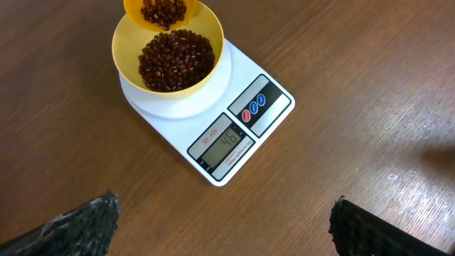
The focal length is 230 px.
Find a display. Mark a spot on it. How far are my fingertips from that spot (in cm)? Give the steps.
Where the fingertips would meet: at (225, 210), depth: about 9.5 cm
Display: at (228, 141), depth: about 28.7 cm
Forward = object depth - fingertip depth = 28.7 - 9.5 = 19.2 cm
Right of the fingertips: about 0.2 cm
Down from the fingertips: about -1.8 cm
Total distance = sqrt(forward^2 + right^2 + down^2) = sqrt(19.2^2 + 0.2^2 + (-1.8)^2) = 19.3 cm
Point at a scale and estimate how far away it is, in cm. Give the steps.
Position in the image: (217, 124)
Opposite edges: (165, 138), (243, 53)
Apparent span = sqrt((243 - 165)^2 + (138 - 53)^2) = 115 px
Physical span: about 15.1 cm
Distance = focal length * physical span / apparent span = 230 * 15.1 / 115 = 30.2 cm
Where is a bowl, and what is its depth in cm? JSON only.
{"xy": [133, 36], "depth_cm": 27.0}
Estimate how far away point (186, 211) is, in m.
0.284
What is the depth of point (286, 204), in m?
0.286
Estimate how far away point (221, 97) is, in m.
0.295
